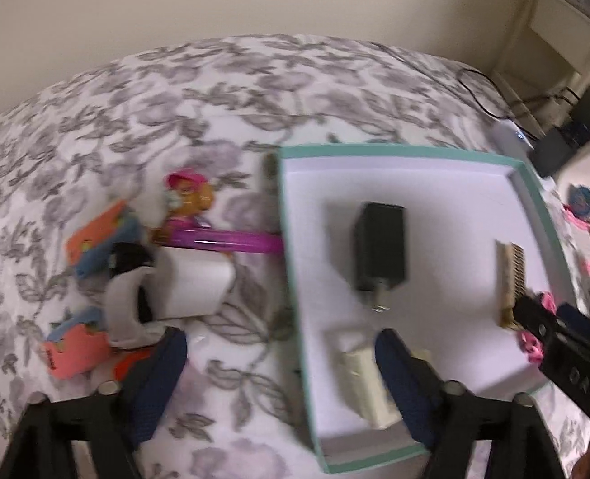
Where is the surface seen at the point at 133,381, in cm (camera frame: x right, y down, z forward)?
(-5.1, 4.4, 6.8)

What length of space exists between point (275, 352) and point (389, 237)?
0.346ft

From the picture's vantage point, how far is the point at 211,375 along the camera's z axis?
0.164 metres

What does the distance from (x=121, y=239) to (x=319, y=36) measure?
41.6 cm

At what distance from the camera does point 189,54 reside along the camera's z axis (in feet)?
1.078

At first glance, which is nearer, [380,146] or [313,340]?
[313,340]

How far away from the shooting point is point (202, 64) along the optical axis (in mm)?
314

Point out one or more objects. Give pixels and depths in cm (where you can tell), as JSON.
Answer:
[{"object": "purple pen", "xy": [230, 239], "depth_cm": 17.9}, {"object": "black charger", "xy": [380, 246], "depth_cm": 16.6}, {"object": "gold patterned box", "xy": [511, 282], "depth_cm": 18.8}, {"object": "teal-rimmed white tray", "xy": [536, 201]}, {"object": "cream clip", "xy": [364, 382], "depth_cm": 13.9}, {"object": "white adapter", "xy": [194, 282], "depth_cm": 14.7}]

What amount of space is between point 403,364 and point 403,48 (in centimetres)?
53.7

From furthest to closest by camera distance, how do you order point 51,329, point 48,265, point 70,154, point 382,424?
point 70,154
point 48,265
point 51,329
point 382,424

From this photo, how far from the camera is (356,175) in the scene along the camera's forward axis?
0.235 metres

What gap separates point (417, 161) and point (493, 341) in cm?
17.5

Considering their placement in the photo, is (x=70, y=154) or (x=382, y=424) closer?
(x=382, y=424)

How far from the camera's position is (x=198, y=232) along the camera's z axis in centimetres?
17.2

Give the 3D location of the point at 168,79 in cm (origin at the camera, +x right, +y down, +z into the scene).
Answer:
(-16.4, -21.9, 29.9)

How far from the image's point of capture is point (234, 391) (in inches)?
6.31

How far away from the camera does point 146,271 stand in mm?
148

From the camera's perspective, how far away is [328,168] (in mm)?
233
